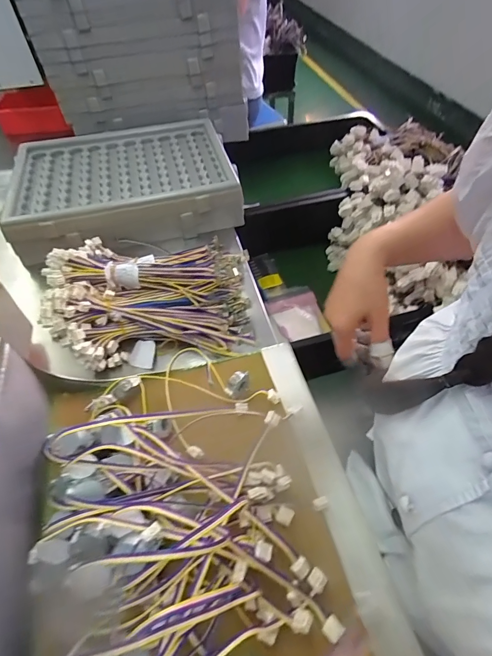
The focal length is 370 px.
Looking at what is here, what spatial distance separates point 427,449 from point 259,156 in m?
1.218

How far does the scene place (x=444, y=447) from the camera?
0.230m

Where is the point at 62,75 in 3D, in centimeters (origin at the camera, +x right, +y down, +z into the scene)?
(-37.9, -52.0, 76.7)

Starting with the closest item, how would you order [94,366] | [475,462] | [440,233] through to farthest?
[475,462], [440,233], [94,366]

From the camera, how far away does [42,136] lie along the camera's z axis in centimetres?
101.5

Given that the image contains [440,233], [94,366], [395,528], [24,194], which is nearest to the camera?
[395,528]

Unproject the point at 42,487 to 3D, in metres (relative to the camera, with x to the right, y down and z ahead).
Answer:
(-0.183, 0.143, 0.330)

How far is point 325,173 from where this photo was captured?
1234 millimetres

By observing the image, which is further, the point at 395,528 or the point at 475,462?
the point at 395,528

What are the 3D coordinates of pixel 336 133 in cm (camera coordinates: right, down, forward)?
(31.6, -67.5, 128.0)

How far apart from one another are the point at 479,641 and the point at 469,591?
0.027m

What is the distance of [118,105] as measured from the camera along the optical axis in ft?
2.665

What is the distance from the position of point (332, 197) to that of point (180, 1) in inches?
20.70

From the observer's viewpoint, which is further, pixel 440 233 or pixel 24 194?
pixel 24 194

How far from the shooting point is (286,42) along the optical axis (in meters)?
1.879

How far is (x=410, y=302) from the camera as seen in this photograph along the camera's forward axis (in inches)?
30.89

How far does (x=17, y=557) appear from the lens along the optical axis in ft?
0.947

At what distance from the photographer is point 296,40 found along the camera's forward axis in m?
1.898

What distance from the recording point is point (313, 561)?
0.317 meters

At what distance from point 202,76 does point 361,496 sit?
863 millimetres

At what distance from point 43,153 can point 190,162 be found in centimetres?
30.7

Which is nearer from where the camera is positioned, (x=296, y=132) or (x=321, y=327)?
(x=321, y=327)

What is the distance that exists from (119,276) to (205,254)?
14.2 centimetres
